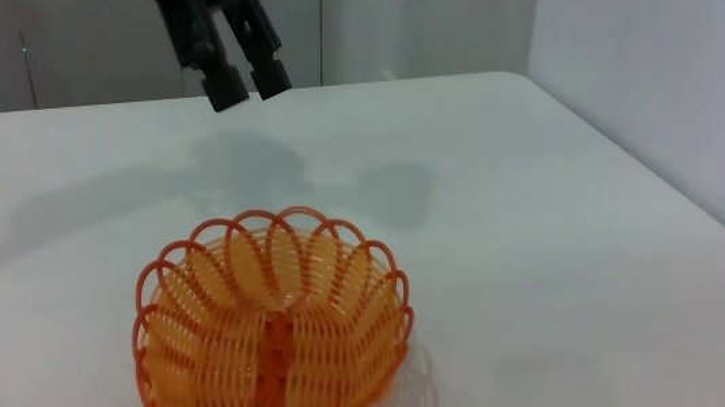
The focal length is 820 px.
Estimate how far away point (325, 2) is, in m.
2.412
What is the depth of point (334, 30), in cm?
234.8
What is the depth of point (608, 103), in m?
0.735
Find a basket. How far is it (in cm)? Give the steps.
Pixel: (273, 330)
Edge pixels: (135, 355), (412, 326)
Apparent size = sqrt((412 - 135)**2 + (355 - 326)**2) = 279 px
Real size ~ 15.5 cm
Distance from the camera = focal length * real size / apparent size = 820 * 15.5 / 279 = 45.6 cm
